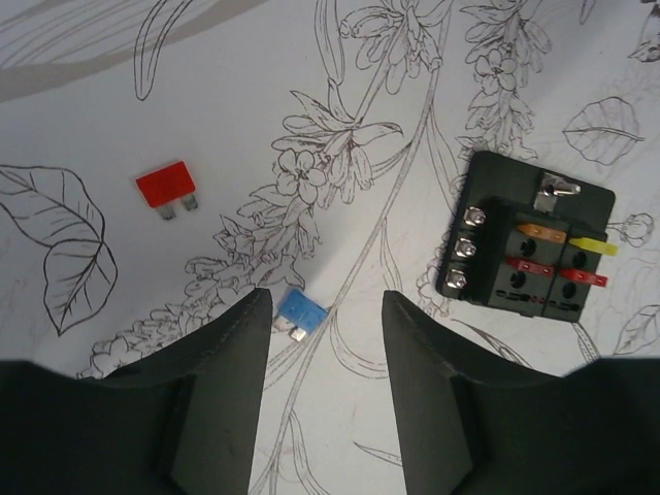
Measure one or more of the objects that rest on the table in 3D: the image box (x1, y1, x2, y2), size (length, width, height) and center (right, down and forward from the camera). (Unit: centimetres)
1. black fuse box: [437, 152, 616, 322]; [8.5, 6.8, 2.9]; [10.0, -0.2, 18.9] cm

